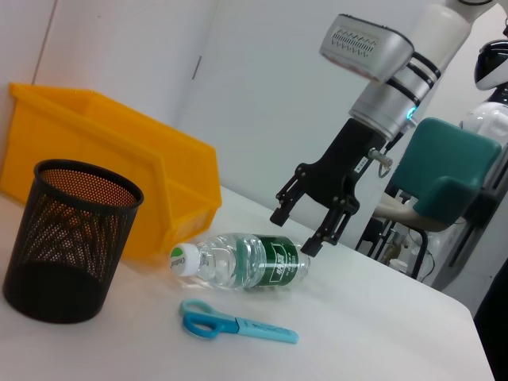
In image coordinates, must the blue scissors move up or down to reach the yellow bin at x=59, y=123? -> Up.
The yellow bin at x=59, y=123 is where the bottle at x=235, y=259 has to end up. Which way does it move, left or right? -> Left.
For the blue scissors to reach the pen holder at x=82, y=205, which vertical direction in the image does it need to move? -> Up.
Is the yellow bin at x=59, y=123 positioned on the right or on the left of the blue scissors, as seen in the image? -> Left.
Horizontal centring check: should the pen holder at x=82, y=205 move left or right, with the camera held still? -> Right.
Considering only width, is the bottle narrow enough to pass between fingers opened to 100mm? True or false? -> True.
